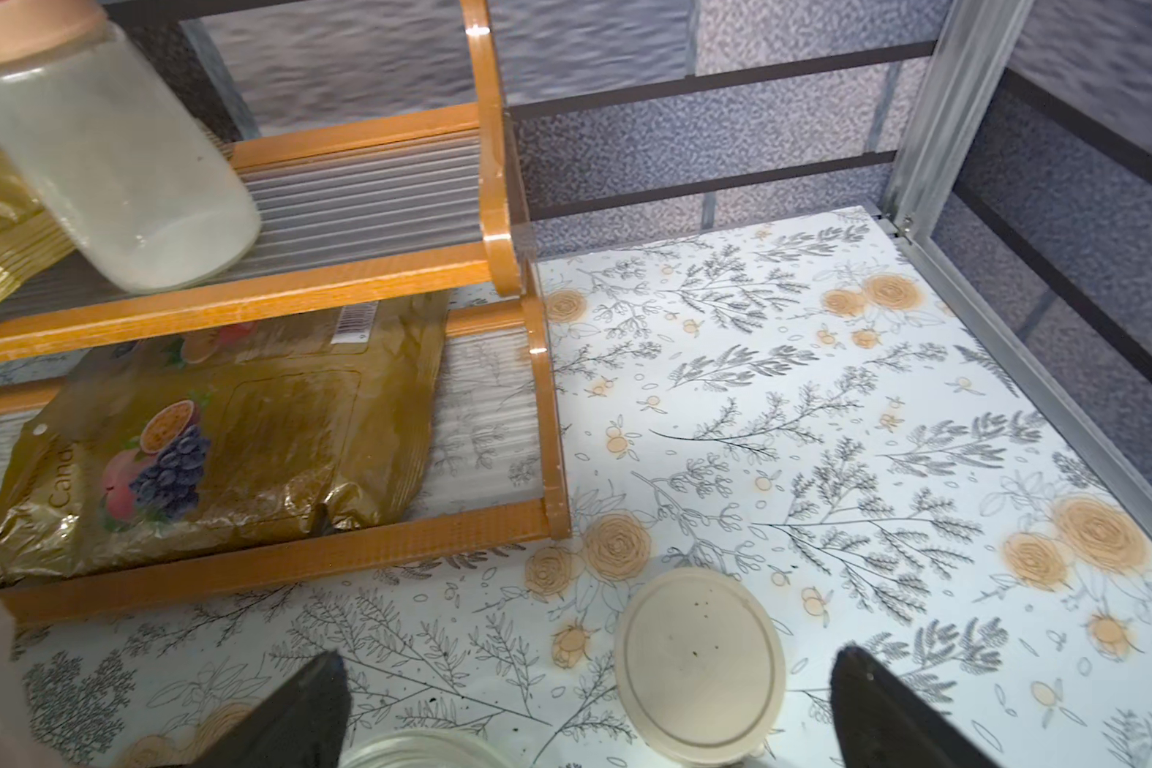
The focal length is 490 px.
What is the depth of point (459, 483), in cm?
32.0
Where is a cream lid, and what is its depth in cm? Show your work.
Location: (701, 669)
Opposite edges: (616, 667), (784, 667)
Apparent span = 784 − 616 = 168 px
Real span ≈ 7.7 cm
Depth = focal length × real span / apparent span = 490 × 7.7 / 168 = 22.5 cm
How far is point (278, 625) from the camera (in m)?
0.275
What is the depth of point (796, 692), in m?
0.236
